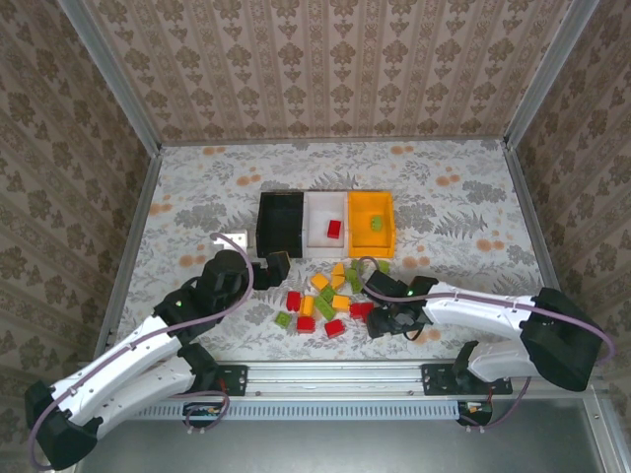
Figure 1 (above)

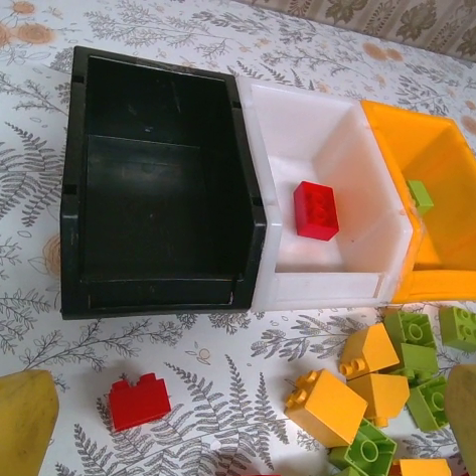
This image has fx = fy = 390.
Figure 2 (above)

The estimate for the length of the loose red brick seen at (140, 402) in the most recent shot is 0.032 m.
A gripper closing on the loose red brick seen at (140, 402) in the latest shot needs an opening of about 0.022 m.
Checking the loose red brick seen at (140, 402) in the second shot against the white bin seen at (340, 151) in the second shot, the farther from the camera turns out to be the white bin.
